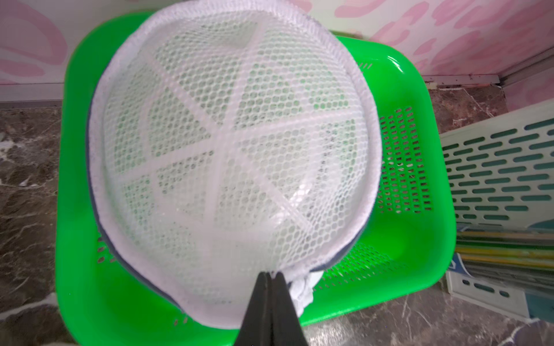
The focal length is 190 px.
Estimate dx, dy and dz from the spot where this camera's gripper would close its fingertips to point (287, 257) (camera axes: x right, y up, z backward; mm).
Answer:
(8, 11, 0)

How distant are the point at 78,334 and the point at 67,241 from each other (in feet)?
0.185

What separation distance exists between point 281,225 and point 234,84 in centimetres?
7.5

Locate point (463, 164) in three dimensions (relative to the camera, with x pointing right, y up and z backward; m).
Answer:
(0.316, 0.013, -0.317)

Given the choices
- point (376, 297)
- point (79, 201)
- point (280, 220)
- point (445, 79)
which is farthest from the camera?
point (445, 79)

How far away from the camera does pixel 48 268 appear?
20.3cm

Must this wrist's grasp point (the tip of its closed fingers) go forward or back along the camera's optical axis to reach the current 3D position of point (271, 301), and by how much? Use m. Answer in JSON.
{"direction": "back", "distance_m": 0.023}

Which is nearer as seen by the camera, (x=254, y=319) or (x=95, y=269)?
(x=254, y=319)

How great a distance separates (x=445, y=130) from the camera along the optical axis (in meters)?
0.389

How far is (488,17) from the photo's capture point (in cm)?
28.8

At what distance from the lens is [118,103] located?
11.2cm

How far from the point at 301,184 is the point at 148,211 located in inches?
3.24

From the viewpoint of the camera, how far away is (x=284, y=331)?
0.060 metres

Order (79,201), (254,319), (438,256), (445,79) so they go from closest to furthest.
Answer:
(254,319), (79,201), (438,256), (445,79)

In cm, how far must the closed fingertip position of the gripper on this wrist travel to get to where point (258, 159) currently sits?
5.8

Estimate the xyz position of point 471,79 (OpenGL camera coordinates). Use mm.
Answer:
(472, 205, -454)

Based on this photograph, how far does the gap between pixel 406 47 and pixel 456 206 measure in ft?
0.850

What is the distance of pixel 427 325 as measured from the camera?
0.307m

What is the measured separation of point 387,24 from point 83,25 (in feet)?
1.124

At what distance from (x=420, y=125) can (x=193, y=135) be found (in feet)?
0.907

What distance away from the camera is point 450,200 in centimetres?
22.9

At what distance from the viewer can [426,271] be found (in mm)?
211

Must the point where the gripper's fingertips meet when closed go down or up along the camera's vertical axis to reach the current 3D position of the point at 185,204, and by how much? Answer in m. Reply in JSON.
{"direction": "up", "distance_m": 0.035}

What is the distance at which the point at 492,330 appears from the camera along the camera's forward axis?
34.0 cm

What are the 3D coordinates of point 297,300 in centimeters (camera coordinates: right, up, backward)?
(1.3, -5.6, -9.0)

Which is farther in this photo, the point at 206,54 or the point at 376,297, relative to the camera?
the point at 376,297

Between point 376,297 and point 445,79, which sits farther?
point 445,79
